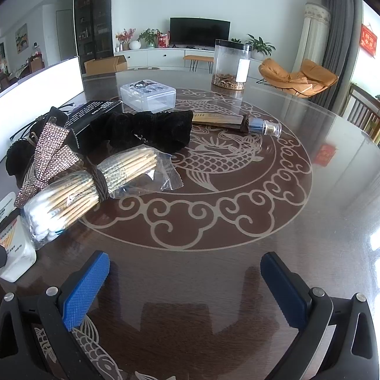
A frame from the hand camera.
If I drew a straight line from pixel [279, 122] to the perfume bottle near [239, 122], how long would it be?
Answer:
11.1 cm
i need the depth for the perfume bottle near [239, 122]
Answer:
21.1 cm
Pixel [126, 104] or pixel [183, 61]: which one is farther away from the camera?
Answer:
pixel [183, 61]
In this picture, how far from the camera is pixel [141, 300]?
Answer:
9.4 cm
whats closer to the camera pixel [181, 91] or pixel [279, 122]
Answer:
pixel [279, 122]
